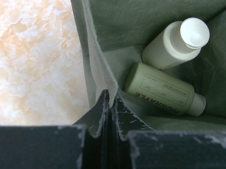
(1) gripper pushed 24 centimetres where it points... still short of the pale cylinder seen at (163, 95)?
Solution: Nope
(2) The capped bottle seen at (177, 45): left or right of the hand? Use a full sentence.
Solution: Compared with the jaws, the capped bottle seen at (177, 45) is off to the right.
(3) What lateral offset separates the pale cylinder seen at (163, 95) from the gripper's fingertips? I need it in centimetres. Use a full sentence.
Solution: For the fingers to line up with the pale cylinder seen at (163, 95), the hand should shift 9.5 centimetres right.
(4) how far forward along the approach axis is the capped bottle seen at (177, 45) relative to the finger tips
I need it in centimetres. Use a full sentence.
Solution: The along-axis distance from the fingertips to the capped bottle seen at (177, 45) works out to 12.7 centimetres.
